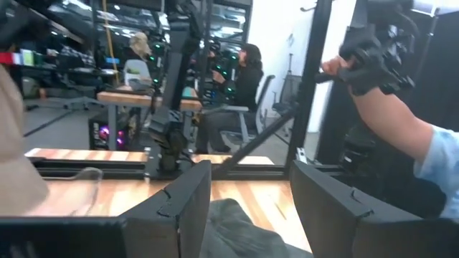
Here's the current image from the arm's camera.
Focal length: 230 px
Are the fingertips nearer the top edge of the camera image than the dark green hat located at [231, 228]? Yes.
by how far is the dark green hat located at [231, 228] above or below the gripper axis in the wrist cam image Down by 21.0 cm.
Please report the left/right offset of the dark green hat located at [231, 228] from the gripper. Left by 1.1 cm.
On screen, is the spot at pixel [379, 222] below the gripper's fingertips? Yes.
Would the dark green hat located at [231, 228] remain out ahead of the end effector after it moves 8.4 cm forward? Yes.
